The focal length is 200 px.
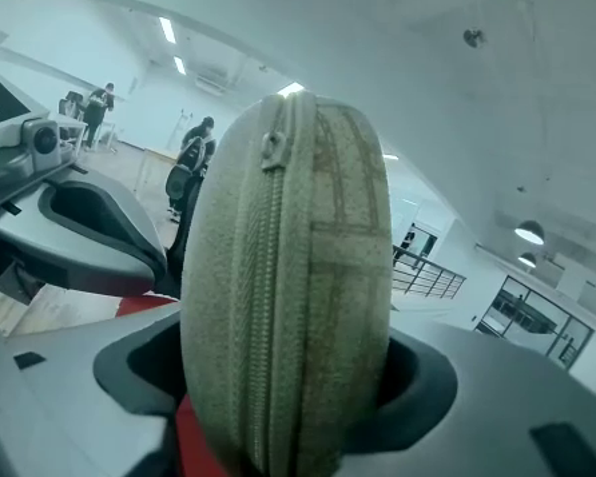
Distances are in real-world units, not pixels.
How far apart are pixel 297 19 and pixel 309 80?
636mm

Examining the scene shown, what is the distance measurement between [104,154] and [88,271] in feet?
19.078

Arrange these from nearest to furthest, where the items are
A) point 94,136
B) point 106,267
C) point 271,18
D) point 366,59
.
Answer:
point 106,267 → point 271,18 → point 366,59 → point 94,136

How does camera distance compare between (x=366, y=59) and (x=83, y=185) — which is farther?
(x=366, y=59)

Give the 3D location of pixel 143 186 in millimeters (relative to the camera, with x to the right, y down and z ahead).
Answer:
(-2926, -918, 3079)

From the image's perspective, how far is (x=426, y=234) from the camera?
17.104 feet

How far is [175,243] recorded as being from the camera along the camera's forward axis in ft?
3.666

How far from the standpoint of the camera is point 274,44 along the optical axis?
1334 mm

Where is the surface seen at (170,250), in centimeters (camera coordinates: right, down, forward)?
(-79.2, 9.7, 112.2)

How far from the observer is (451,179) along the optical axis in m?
3.261

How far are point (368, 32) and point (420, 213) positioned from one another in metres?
4.839

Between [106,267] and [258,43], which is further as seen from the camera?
[258,43]

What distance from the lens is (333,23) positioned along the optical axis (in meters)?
1.363

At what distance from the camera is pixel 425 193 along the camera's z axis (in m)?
5.223

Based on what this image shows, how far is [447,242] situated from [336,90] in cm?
487.6

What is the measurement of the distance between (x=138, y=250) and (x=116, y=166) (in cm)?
506.2

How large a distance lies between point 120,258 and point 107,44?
230.84 inches

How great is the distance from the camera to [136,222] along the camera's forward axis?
104mm

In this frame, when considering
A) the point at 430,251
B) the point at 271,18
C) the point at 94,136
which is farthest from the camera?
the point at 430,251

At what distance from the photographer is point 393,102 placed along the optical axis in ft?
6.781

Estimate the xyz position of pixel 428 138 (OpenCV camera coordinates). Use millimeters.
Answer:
(1955, -1376, 2517)

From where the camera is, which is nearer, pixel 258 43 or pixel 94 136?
pixel 258 43

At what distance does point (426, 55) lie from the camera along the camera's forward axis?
1.760m
